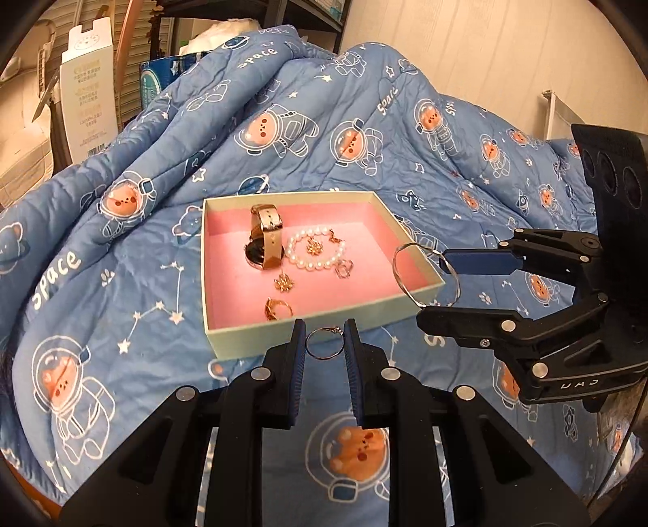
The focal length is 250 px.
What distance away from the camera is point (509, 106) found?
2.834 ft

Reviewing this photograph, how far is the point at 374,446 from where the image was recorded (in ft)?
0.465

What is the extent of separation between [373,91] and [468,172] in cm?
28.9

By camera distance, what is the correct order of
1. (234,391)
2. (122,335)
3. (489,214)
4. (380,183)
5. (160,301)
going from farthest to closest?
(489,214) → (380,183) → (160,301) → (122,335) → (234,391)

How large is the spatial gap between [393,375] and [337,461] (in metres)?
0.112

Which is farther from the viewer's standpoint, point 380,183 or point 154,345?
point 380,183

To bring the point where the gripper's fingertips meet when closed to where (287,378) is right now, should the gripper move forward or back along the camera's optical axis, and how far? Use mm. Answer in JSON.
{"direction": "back", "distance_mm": 51}

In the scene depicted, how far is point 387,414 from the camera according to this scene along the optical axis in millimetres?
66

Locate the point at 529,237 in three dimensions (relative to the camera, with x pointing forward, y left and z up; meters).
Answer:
(0.133, -0.149, 0.018)

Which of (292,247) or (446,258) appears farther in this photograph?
(292,247)

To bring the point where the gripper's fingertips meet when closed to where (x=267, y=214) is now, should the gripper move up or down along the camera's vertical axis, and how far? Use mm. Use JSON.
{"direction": "up", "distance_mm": 76}

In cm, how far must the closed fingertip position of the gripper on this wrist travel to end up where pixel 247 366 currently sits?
8.2

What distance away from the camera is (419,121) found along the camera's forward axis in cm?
39.7

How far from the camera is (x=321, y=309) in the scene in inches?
8.74

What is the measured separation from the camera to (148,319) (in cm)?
16.7

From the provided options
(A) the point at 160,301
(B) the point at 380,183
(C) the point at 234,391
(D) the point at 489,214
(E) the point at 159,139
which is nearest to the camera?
(C) the point at 234,391

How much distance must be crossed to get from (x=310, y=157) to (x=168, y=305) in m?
0.275

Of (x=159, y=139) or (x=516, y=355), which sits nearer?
(x=516, y=355)

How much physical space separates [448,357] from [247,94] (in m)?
0.407

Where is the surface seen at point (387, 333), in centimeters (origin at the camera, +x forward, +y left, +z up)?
(21.5, -5.8, -6.5)

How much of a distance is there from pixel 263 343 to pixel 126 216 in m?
0.207

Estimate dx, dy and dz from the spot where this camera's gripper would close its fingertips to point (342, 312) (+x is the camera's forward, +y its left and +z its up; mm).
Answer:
(39, -13, 0)

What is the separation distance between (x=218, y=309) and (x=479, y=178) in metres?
0.571

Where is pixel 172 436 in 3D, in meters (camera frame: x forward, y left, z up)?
(0.046, 0.041, -0.048)

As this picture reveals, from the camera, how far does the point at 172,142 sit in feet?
0.761

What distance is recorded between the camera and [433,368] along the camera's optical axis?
0.644 feet

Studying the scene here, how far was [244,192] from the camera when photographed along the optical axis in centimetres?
32.0
